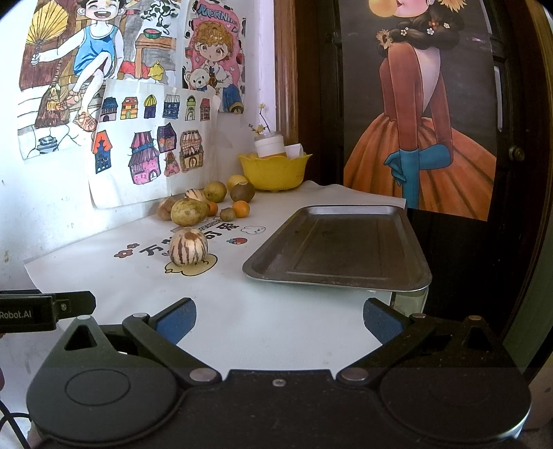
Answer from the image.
Q: please estimate depth for the spot at <288, 306>
Measure in inches. No need to be exact.
A: 9
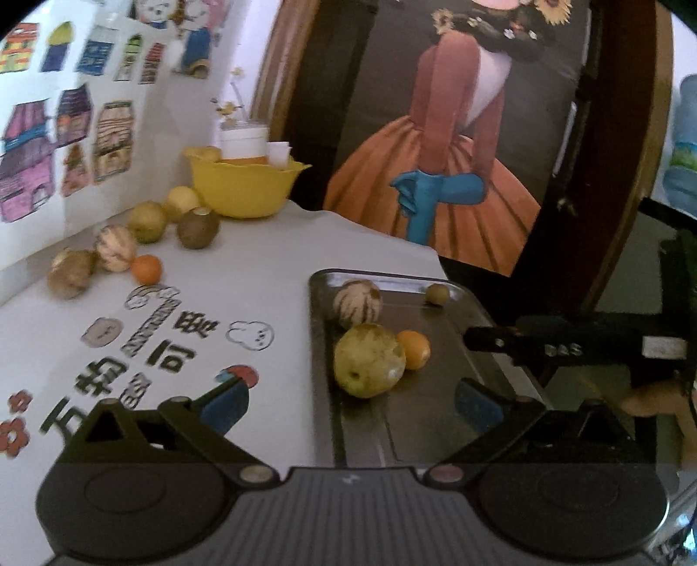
Q: please estimate depth for the spot at <355, 483>
Measure in inches. No need to be exact.
A: 2
